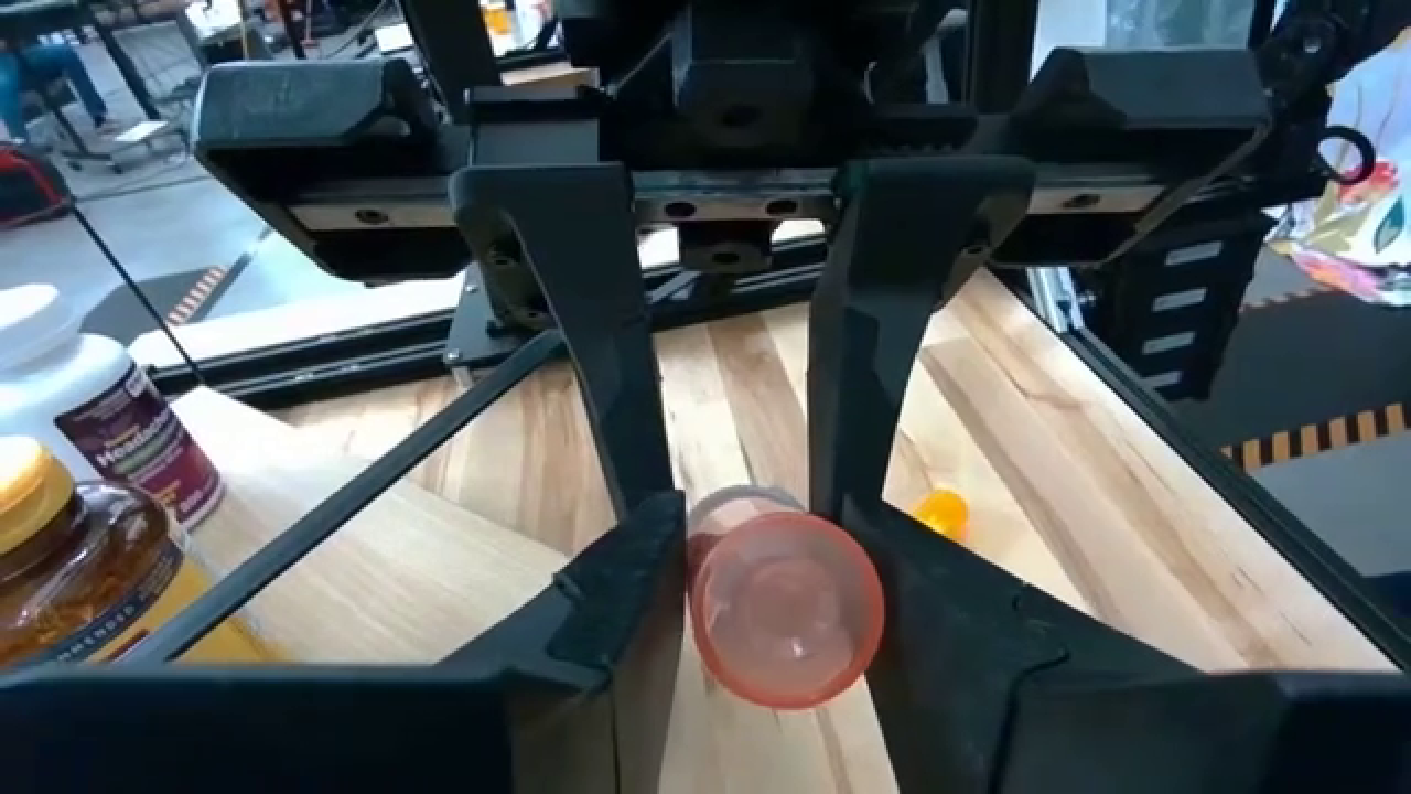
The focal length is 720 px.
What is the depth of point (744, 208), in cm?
15.0
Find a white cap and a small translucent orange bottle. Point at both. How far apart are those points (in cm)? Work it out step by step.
White cap: pixel (40, 323), depth ≈ 32.0 cm
Small translucent orange bottle: pixel (785, 585), depth ≈ 8.2 cm
Gap in the image plane ≈ 31.8 cm
Depth gap = 32.0 − 8.2 = 23.8 cm
Straight-line distance = √(gap in the image plane² + depth gap²) = √(31.8² + 23.8²) = 39.7 cm
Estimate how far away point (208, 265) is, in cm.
305.4
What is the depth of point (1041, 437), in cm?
41.2
